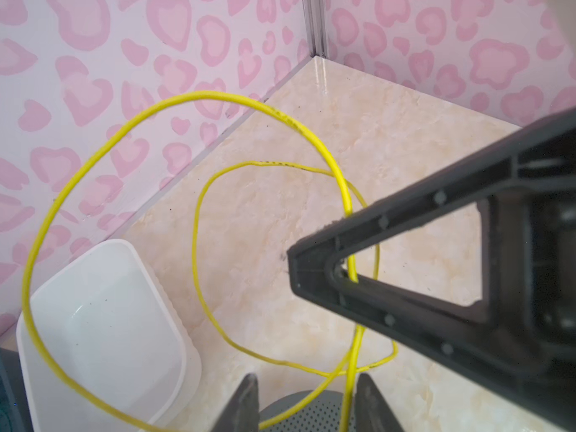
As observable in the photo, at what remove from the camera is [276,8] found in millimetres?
579

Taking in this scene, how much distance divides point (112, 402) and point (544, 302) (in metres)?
0.460

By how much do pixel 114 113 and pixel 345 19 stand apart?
1.604 feet

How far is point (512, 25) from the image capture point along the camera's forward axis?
42.5 cm

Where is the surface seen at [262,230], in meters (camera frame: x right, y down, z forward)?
(-0.039, 0.022, 0.447)

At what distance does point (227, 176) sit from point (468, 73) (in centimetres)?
47.9

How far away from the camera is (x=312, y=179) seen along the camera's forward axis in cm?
47.8

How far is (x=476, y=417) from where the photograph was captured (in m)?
0.272

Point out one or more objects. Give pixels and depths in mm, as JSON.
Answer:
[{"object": "empty white rectangular plastic tub", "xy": [105, 325], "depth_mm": 418}]

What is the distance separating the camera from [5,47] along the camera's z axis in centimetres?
35.0

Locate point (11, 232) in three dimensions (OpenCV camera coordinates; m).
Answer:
(-0.393, 0.023, 0.427)

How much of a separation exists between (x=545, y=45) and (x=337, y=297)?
0.561 metres

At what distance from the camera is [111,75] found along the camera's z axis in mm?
432

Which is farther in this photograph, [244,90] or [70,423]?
[244,90]

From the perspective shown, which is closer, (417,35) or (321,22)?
(417,35)

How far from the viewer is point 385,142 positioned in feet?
1.600

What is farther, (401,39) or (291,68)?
(291,68)

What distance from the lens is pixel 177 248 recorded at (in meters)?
0.464
